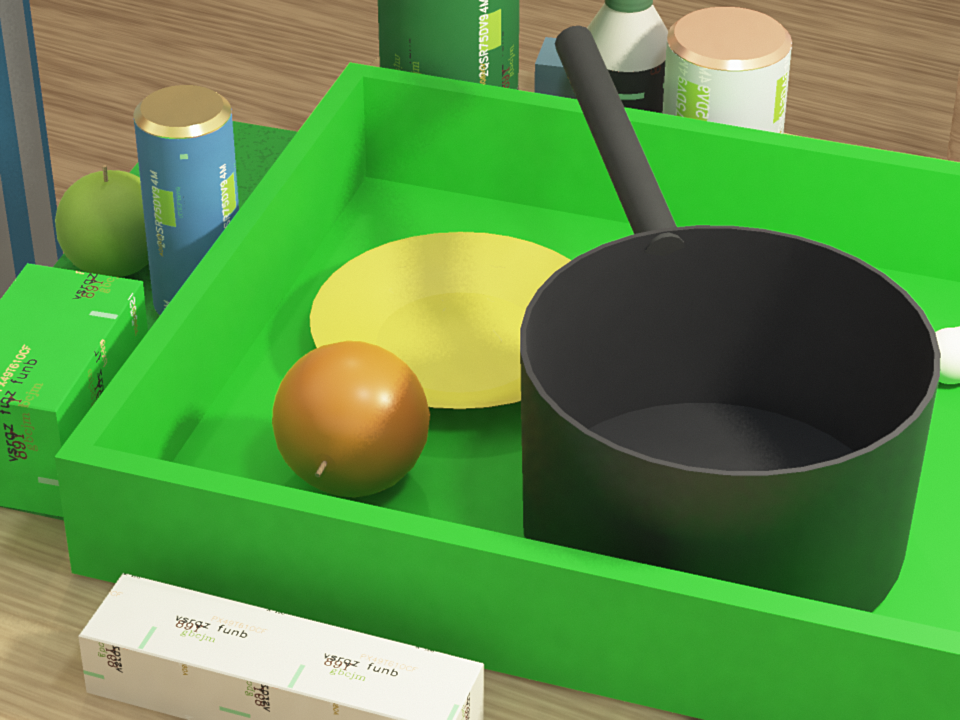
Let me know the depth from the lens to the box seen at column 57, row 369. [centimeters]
Approx. 113.9 centimeters
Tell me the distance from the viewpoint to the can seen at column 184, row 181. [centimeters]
Approx. 122.2 centimeters
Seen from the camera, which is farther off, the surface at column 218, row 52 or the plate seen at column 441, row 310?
The surface at column 218, row 52
